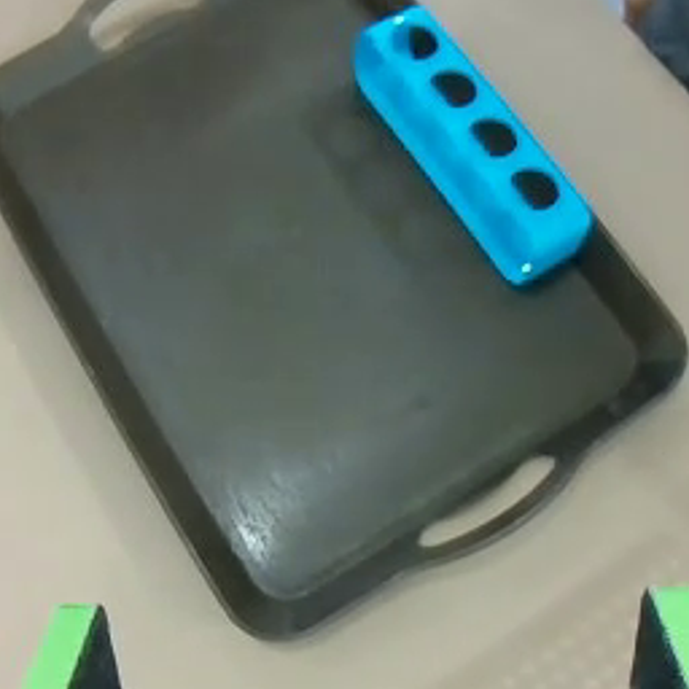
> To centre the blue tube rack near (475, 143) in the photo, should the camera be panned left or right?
right
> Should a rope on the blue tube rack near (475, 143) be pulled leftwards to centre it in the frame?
yes
